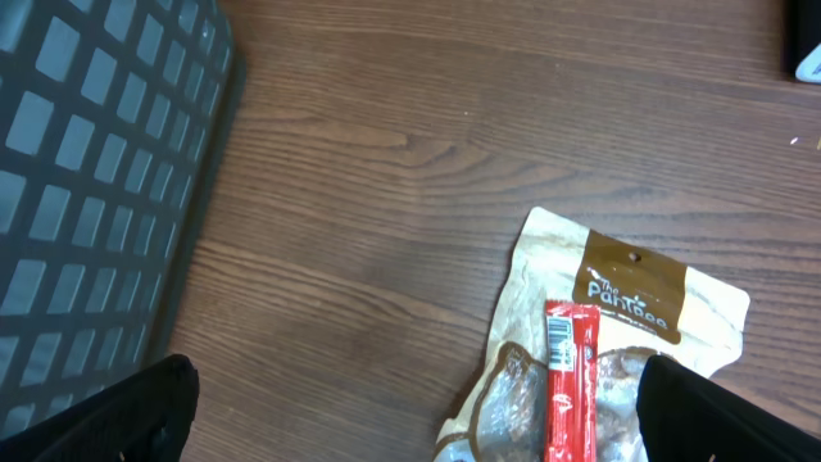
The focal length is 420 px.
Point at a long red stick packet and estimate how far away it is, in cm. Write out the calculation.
Pixel: (571, 318)
Edge pixels: (549, 381), (596, 382)
Span in the image = sqrt((596 - 549)^2 + (382 - 381)^2) = 47 px
Real span ≈ 2.9 cm
Distance = focal length * real span / span in the image = 420 * 2.9 / 47 = 25.9 cm
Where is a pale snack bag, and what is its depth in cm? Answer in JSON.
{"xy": [674, 313], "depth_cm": 26.8}
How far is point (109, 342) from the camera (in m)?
0.257
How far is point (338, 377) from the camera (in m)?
0.310
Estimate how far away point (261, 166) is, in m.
0.350
